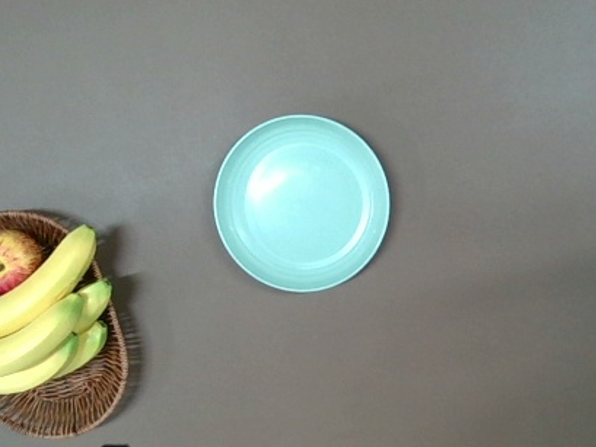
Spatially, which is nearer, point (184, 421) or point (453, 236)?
point (453, 236)

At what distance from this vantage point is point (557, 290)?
2.125ft

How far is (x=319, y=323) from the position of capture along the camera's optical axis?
0.676 metres

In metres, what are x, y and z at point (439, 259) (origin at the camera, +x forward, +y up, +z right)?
(0.657, -0.043, 0.167)

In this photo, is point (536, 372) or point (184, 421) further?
point (184, 421)

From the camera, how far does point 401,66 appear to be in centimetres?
64.5

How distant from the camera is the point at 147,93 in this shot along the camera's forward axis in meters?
0.674

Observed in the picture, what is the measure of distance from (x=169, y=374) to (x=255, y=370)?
0.108m

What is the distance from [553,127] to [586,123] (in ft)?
0.125

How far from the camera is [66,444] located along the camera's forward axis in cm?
72.1

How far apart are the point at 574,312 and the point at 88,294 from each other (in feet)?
1.848

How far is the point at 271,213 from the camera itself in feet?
2.188

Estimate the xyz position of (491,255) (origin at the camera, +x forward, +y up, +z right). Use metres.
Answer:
(0.651, -0.038, 0.229)

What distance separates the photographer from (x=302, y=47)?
0.654 m

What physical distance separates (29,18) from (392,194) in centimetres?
46.0

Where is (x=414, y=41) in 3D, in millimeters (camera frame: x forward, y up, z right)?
(642, 203, 131)

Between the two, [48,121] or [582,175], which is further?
[48,121]

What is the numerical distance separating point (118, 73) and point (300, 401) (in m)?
0.443

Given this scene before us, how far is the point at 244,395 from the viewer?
2.273ft

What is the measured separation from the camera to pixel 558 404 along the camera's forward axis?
658mm

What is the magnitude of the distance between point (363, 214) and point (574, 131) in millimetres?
258
